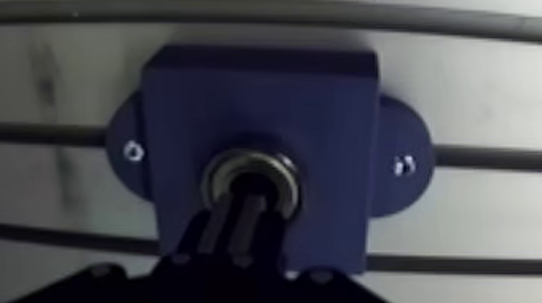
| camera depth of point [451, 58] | 199 millimetres |
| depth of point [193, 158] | 201 millimetres |
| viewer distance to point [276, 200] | 192 millimetres |
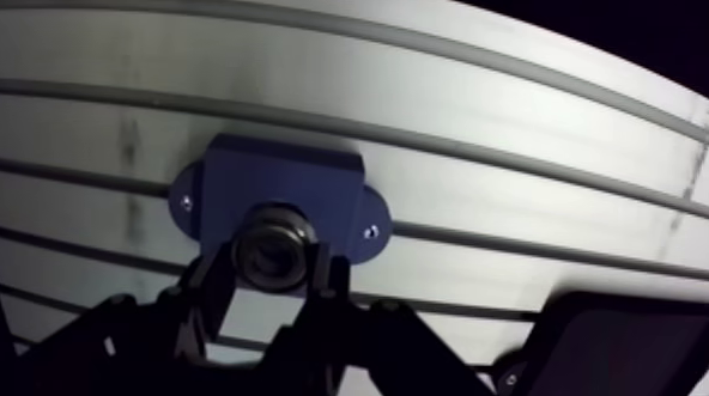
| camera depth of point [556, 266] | 267 millimetres |
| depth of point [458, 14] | 206 millimetres |
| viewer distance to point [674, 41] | 211 millimetres |
